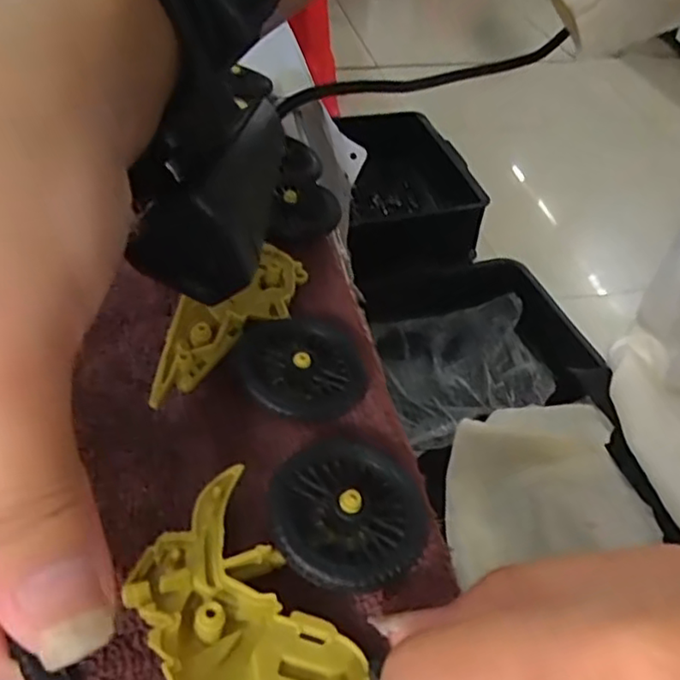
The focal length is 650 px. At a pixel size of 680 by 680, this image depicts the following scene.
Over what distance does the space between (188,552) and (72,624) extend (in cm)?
4.2

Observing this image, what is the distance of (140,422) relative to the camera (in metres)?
0.181

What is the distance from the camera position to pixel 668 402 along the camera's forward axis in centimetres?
26.2

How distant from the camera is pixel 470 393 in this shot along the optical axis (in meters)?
0.990

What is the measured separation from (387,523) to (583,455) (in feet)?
0.587

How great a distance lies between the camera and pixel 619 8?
26.9 cm

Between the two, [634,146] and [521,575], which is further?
[634,146]

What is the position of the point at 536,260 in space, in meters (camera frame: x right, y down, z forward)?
(0.501, -0.202, 1.659)

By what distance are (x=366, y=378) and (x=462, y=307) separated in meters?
0.930

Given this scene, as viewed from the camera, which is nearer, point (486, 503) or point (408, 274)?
point (486, 503)

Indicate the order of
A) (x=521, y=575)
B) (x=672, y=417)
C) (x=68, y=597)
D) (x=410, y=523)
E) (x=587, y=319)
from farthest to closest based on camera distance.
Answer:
(x=587, y=319)
(x=672, y=417)
(x=410, y=523)
(x=521, y=575)
(x=68, y=597)

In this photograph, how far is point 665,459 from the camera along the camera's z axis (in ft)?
0.794

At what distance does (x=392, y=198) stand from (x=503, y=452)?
89.6 centimetres

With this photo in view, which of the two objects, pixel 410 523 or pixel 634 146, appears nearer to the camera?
pixel 410 523

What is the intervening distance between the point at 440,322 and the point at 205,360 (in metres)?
0.933

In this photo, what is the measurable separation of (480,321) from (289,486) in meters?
0.974

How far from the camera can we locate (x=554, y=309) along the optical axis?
1082 millimetres

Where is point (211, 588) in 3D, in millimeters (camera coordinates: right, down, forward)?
(-27, 53, 138)

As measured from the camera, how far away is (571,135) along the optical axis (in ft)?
5.021

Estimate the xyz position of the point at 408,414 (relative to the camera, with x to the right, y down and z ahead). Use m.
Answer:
(0.102, 0.109, 0.960)

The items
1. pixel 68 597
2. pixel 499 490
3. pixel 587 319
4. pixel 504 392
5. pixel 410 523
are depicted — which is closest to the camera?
pixel 68 597

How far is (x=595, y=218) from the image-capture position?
1696 millimetres

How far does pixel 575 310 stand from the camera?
150.5cm
